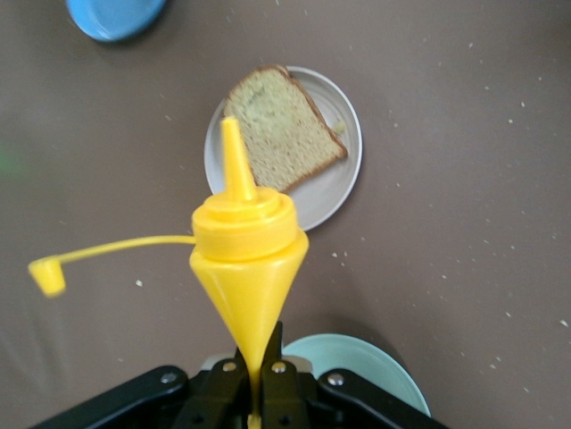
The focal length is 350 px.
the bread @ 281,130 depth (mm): 401
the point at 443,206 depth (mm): 366
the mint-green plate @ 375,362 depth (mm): 373
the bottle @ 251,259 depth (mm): 112
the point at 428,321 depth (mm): 369
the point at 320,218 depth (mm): 390
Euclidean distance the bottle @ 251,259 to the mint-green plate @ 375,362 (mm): 316
